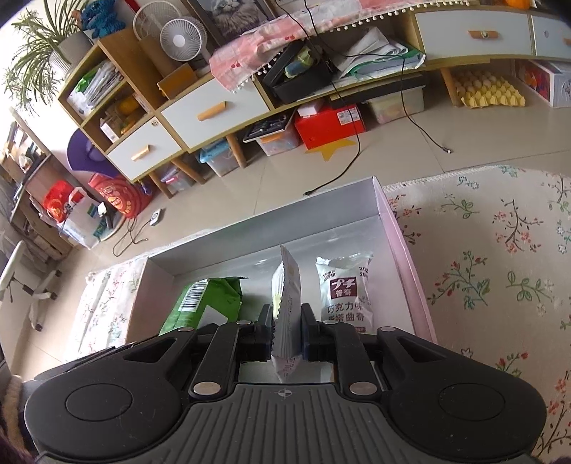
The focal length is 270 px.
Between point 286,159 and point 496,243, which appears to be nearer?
point 496,243

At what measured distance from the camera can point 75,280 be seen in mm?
1370

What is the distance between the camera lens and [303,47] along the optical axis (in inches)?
24.36

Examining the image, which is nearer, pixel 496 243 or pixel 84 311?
pixel 496 243

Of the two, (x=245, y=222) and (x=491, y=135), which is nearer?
(x=245, y=222)

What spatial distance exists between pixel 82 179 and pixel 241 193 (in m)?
1.28

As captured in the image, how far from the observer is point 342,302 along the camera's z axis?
6.48 inches

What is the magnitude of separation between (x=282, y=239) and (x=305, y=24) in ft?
2.33

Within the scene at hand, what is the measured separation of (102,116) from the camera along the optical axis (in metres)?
0.87

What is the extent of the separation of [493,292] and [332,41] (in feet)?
2.83

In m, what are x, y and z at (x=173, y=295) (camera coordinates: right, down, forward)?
(-0.126, 0.055, 0.276)

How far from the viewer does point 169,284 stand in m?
0.28

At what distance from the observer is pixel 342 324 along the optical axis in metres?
0.09

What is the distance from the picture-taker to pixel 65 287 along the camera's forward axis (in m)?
1.42

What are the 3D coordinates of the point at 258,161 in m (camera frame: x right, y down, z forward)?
(-0.109, -0.338, 1.024)

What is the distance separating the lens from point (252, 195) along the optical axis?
916 millimetres

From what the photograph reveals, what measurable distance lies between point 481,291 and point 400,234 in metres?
0.08
